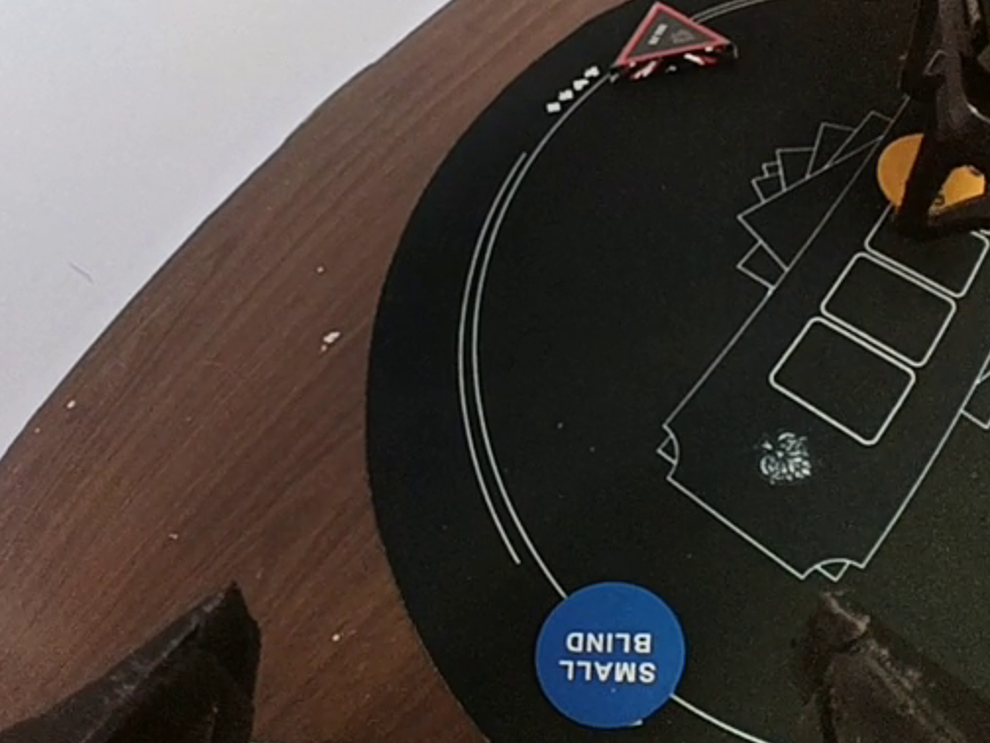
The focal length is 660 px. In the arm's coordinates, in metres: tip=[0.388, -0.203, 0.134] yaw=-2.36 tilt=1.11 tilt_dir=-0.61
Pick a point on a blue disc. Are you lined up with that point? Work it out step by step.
Blue disc: pixel (611, 641)
Going straight down, the gripper lands at: (650, 681)
Gap right in the image ≈ -0.012 m
Gap up in the image ≈ 0.013 m
Image right, in the arm's axes = (cos(yaw), sin(yaw)) = (cos(-2.36), sin(-2.36)) = (-0.710, -0.704)
Image up, in the arm's axes = (-sin(yaw), cos(yaw)) = (0.704, -0.710)
Move = gap right × image right + gap up × image up = -0.012 × (-0.710, -0.704) + 0.013 × (0.704, -0.710) = (0.018, -0.001) m
New position = tip + move = (0.388, -0.203) + (0.018, -0.001) = (0.406, -0.204) m
Length of the move = √(0.018² + (-0.001)²) = 0.018 m
Lined up (within 0.02 m)? 0.018 < 0.02, so yes
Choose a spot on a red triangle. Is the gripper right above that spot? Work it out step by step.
Red triangle: pixel (655, 42)
Going straight down, the gripper lands at: (650, 681)
Gap right in the image ≈ 0.038 m
Gap up in the image ≈ 0.300 m
Image right, in the arm's axes = (cos(yaw), sin(yaw)) = (cos(-2.36), sin(-2.36)) = (-0.710, -0.704)
Image up, in the arm's axes = (-sin(yaw), cos(yaw)) = (0.704, -0.710)
Move = gap right × image right + gap up × image up = 0.038 × (-0.710, -0.704) + 0.300 × (0.704, -0.710) = (0.184, -0.240) m
New position = tip + move = (0.388, -0.203) + (0.184, -0.240) = (0.572, -0.443) m
Length of the move = √(0.184² + (-0.240)²) = 0.302 m
Lined up (within 0.02 m)? 0.302 ≥ 0.02, so no
